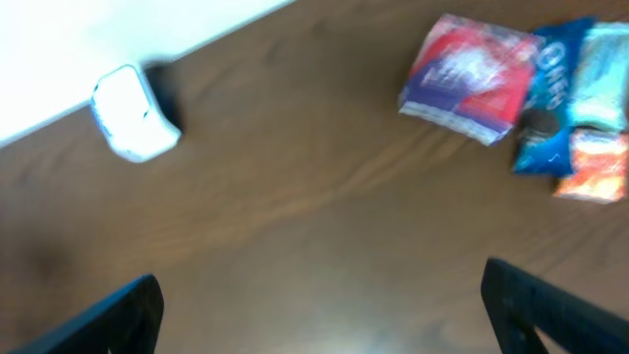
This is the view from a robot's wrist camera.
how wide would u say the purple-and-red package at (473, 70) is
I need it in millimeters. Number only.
129

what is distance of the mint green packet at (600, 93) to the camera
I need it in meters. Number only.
0.37

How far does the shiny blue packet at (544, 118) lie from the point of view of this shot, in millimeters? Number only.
373

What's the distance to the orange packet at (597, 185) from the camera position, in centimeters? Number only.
35

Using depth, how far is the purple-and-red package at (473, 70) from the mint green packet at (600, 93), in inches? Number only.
6

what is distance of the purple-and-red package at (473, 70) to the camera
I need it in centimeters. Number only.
38

